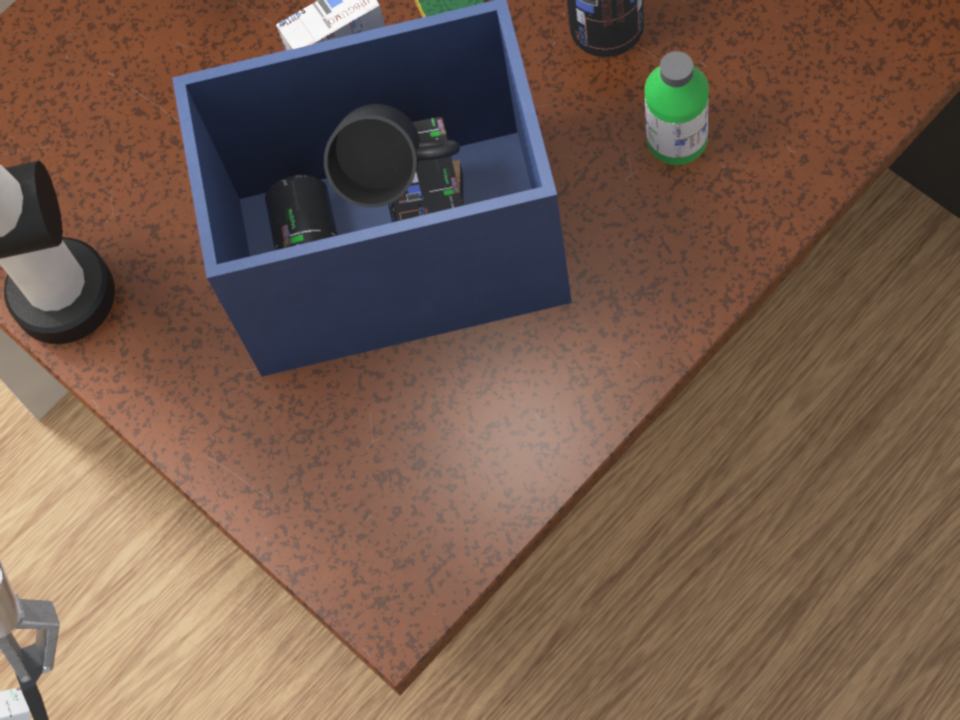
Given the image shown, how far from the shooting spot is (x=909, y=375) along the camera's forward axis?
2.530m

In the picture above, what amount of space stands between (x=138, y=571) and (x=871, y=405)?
1.012 m

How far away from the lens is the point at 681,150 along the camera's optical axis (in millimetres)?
1781

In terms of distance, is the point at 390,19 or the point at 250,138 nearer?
the point at 250,138

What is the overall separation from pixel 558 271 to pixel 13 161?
0.584 m

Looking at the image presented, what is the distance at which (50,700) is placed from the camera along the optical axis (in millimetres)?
2478

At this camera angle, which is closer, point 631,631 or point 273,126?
point 273,126

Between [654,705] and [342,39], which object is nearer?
[342,39]

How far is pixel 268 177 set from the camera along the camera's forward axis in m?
1.812

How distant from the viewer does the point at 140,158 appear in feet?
6.137

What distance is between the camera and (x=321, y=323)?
1689mm

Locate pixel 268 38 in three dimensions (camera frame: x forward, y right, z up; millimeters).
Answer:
(1910, -215, 327)

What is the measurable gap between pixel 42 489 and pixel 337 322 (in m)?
1.041

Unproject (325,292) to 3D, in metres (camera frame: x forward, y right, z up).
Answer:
(1.634, -0.135, 0.059)

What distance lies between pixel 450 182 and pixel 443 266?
104mm

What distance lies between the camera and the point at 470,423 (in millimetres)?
1726

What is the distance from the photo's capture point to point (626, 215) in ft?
5.878
